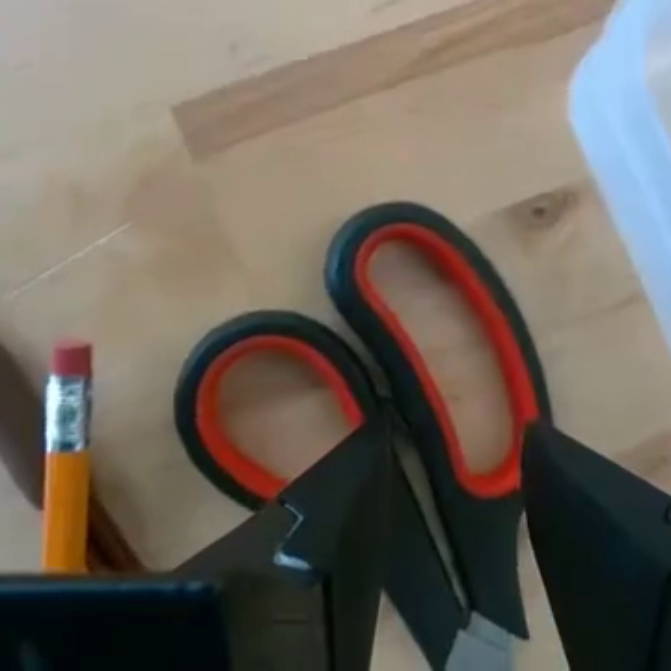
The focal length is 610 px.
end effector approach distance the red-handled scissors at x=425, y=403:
0.027 m.
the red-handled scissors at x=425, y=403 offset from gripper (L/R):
Left 0.005 m.
